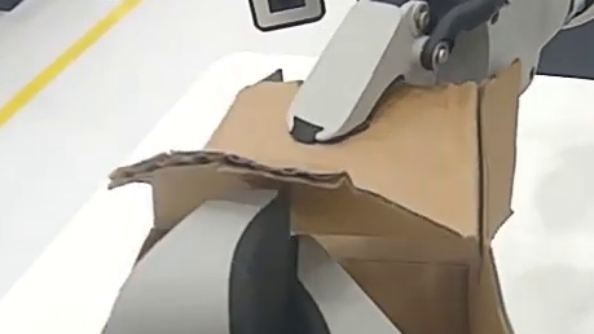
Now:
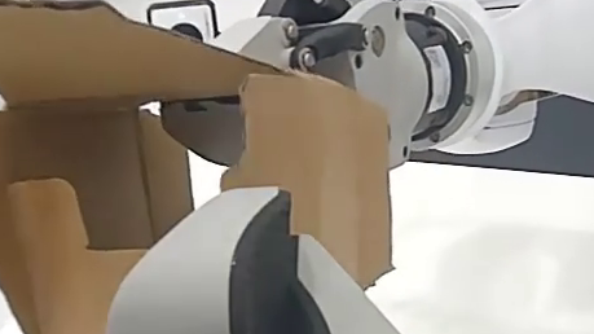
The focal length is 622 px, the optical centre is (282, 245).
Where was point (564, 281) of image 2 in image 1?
out of view
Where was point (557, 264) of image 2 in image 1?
out of view
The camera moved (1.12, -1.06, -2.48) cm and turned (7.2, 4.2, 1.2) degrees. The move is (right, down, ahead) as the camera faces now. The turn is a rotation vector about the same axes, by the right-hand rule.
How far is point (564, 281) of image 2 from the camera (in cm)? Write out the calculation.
In image 1: out of view, so can't triangulate
Estimated depth ≈ 48.3 cm
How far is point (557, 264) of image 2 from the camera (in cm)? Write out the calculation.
In image 1: out of view, so can't triangulate
Estimated depth ≈ 49.6 cm
